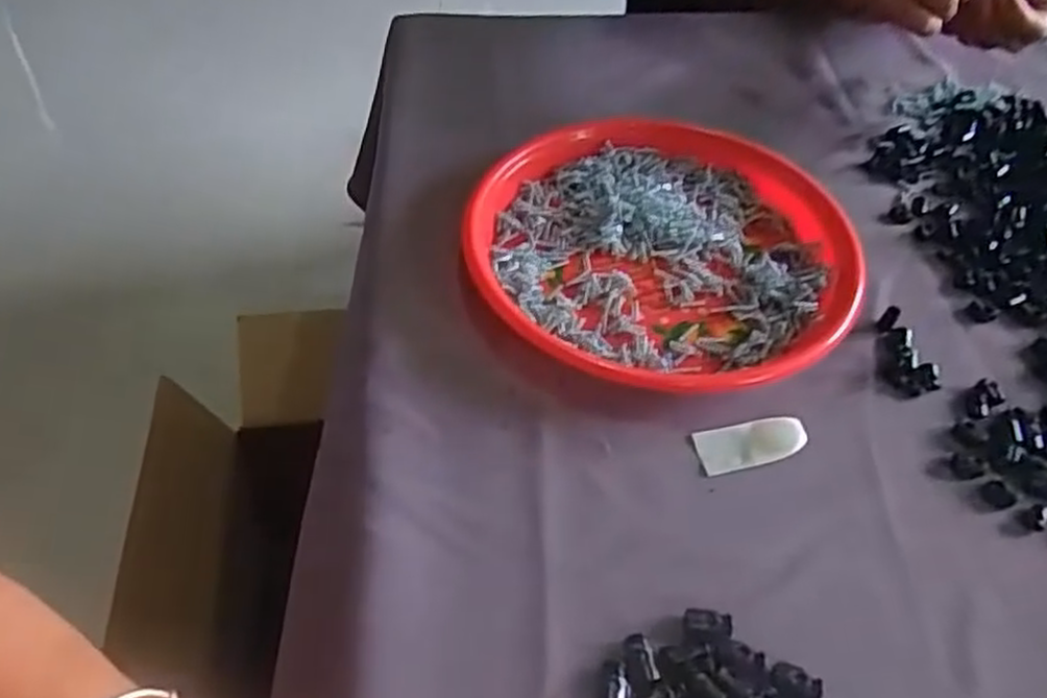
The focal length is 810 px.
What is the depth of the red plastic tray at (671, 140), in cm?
51.5
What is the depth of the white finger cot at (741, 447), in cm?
42.7
